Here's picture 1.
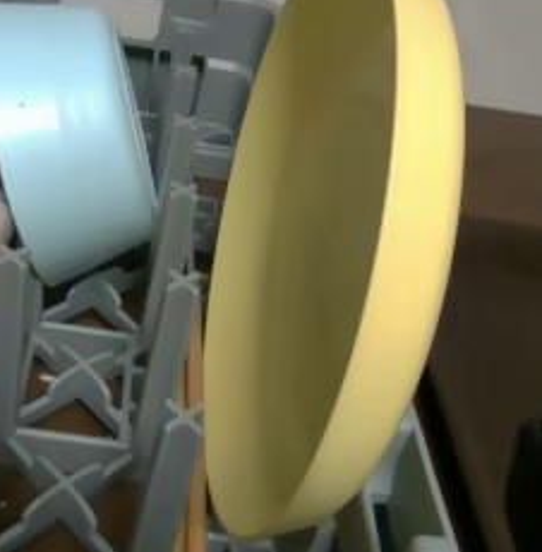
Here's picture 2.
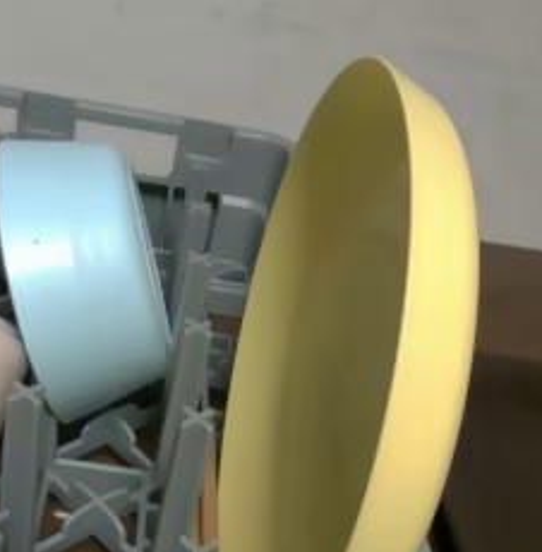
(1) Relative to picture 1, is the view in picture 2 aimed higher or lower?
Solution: higher
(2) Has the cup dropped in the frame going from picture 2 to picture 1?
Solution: no
